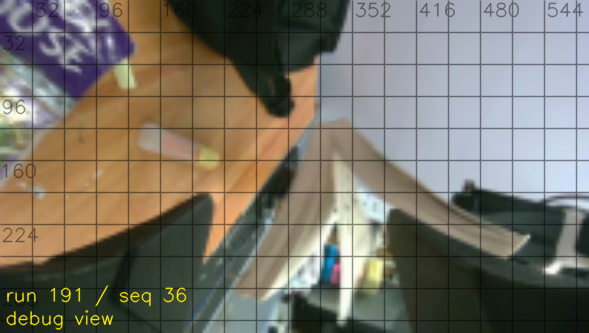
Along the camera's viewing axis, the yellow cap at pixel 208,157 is 13 inches out.
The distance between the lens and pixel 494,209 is 13 inches.
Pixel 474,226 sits 8 inches from the camera.
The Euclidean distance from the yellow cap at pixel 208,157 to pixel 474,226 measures 10 inches.
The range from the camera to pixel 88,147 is 8 inches.
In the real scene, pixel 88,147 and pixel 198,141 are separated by 5 inches, point to point.
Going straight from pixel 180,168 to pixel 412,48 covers 24 inches.
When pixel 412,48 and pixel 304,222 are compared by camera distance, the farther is pixel 412,48.
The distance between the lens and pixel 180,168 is 13 inches.
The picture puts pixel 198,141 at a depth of 14 inches.
